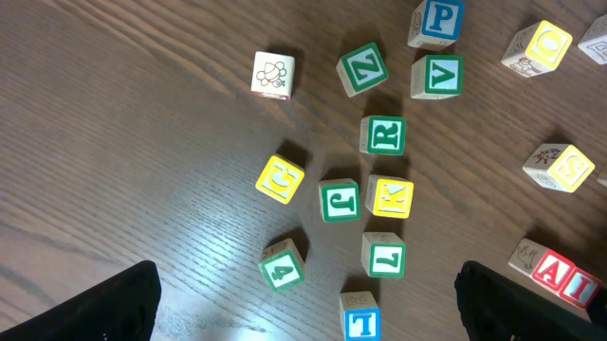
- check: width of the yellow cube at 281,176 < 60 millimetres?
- Yes
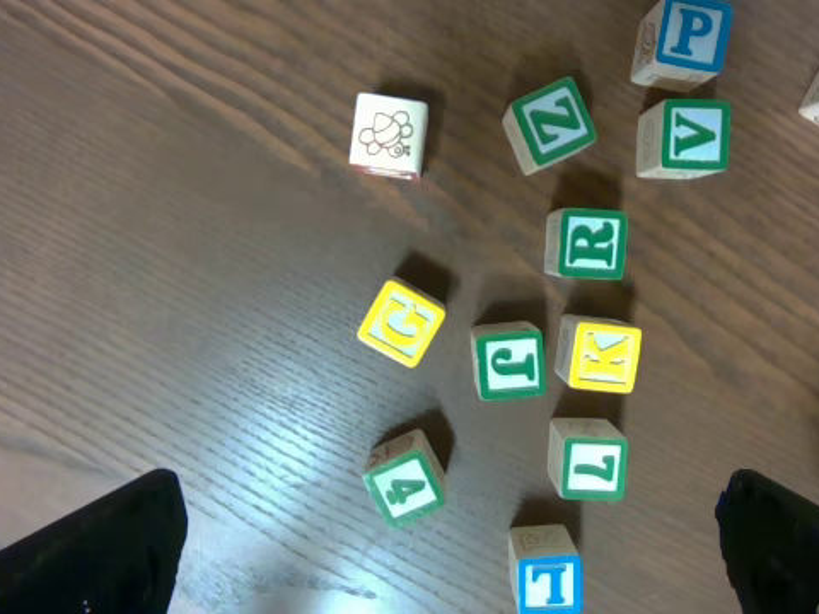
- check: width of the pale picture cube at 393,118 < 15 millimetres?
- No
